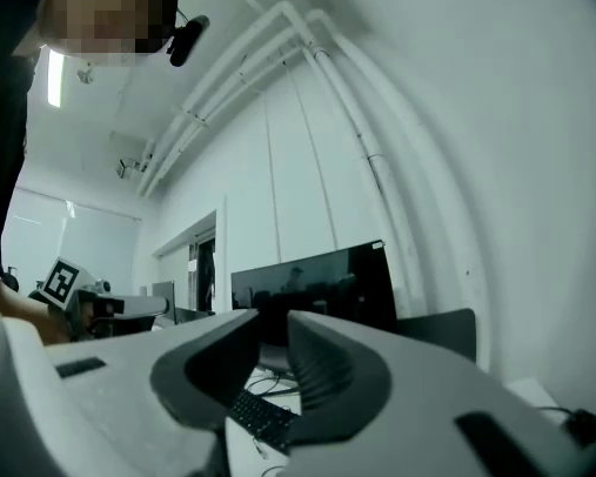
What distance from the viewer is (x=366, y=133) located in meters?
0.644

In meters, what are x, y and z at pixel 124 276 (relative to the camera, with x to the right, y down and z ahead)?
(-2.561, 0.628, 1.935)

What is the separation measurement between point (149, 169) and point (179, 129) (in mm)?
779

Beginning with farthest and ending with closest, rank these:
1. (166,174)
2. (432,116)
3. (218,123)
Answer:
(166,174), (218,123), (432,116)

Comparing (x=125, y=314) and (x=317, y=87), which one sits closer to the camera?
(x=125, y=314)

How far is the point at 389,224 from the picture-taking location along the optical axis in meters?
0.543

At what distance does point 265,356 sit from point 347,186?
741 millimetres

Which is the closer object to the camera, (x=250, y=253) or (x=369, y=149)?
(x=369, y=149)

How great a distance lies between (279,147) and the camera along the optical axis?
1.023m

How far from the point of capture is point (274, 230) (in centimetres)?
93.8

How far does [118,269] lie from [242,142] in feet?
8.593

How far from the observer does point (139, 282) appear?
82.37 inches

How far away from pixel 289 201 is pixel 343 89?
0.657 meters

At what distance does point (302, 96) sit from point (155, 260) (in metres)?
3.009

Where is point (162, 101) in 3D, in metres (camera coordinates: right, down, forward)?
(-1.834, -1.878, 1.633)

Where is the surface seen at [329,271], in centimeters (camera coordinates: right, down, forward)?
(8.6, 9.1, 48.0)

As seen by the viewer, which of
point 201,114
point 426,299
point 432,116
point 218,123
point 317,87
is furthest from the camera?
point 218,123

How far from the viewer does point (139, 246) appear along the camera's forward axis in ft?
7.189

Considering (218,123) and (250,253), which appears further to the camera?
(218,123)

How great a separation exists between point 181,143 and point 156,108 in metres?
1.040

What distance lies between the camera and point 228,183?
128.7cm

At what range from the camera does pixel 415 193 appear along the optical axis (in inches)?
22.95

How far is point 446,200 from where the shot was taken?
1.485 feet
